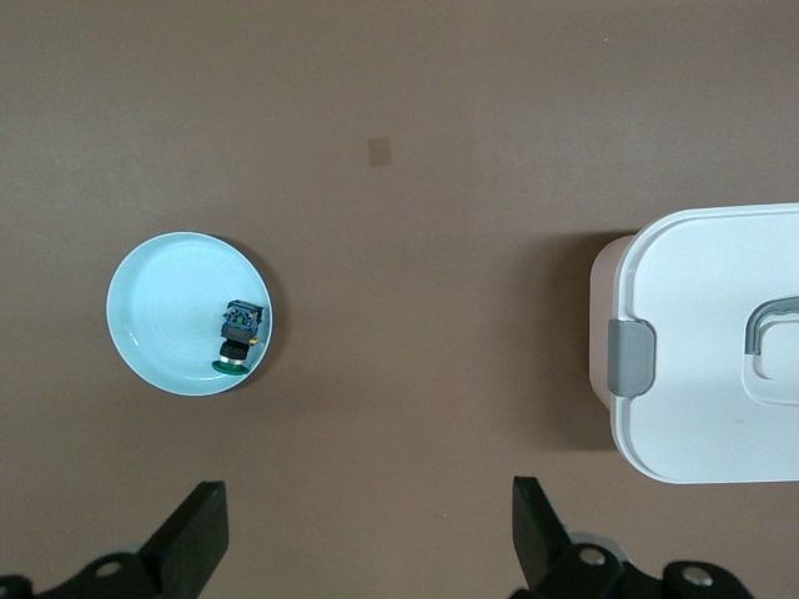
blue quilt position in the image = not in the image
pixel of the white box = (712, 343)
